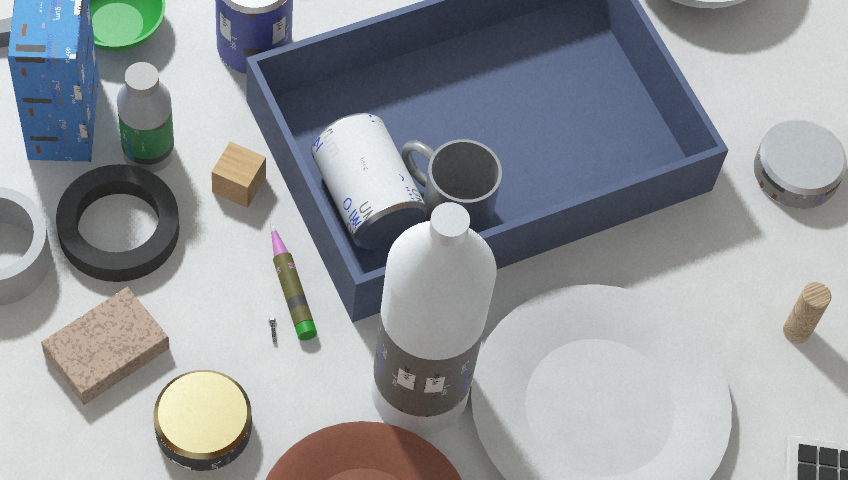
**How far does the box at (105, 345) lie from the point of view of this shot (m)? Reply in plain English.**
1.69 m or so.

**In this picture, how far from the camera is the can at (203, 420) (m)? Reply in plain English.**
1.66 m, roughly.

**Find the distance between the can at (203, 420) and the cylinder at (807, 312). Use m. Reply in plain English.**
My estimate is 0.55 m.

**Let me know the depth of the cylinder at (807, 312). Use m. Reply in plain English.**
I'd say 1.72 m.

